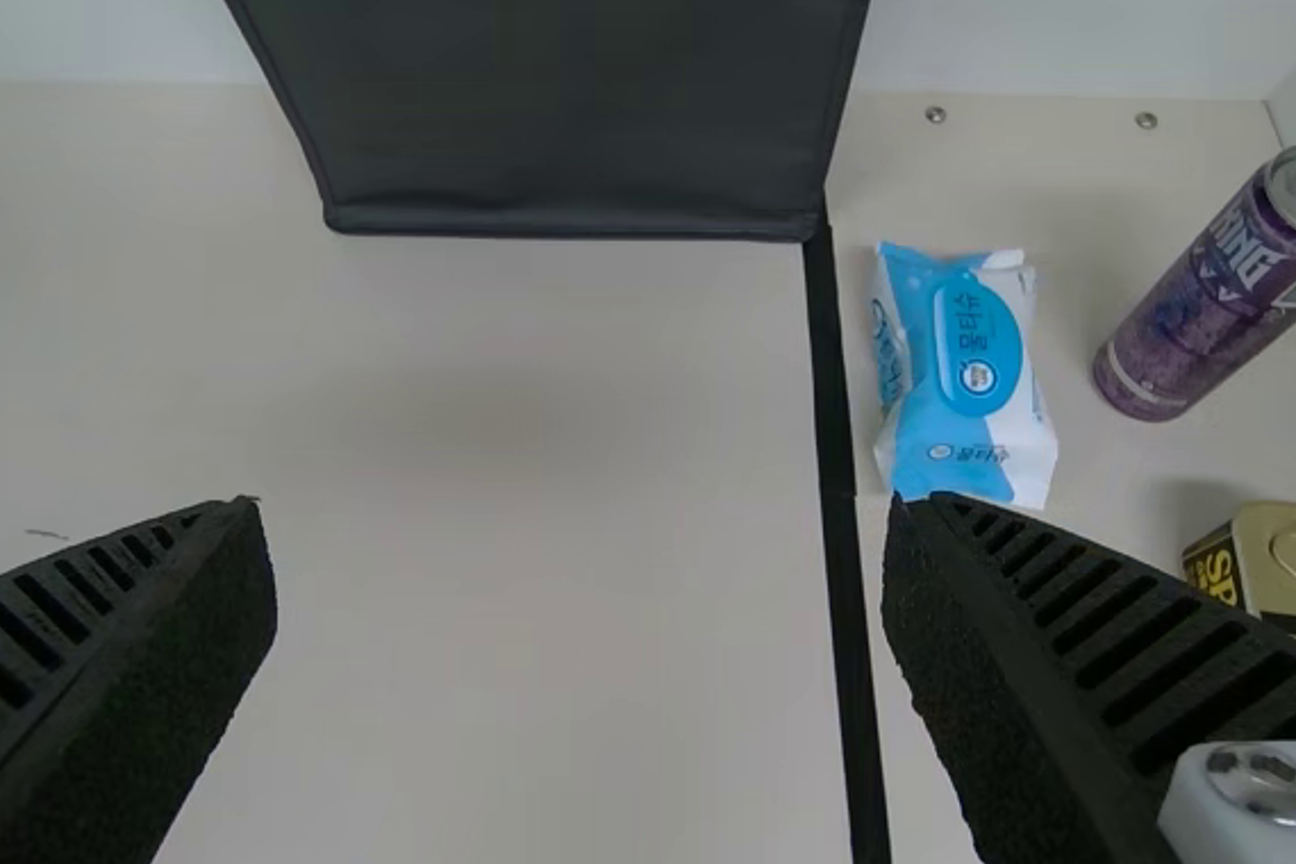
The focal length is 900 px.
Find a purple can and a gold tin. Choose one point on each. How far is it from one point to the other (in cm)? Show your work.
Purple can: pixel (1240, 285), depth ≈ 39.1 cm
Gold tin: pixel (1292, 576), depth ≈ 41.0 cm
Gap across the image ≈ 13.6 cm
Depth gap = 41.0 - 39.1 = 1.9 cm
Total distance = √(gap across the image² + depth gap²) = √(13.6² + 1.9²) = 13.7 cm
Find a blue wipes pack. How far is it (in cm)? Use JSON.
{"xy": [967, 374], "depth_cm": 43.9}
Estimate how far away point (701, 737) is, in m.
0.418
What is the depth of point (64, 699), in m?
0.075
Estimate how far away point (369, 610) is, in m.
0.440
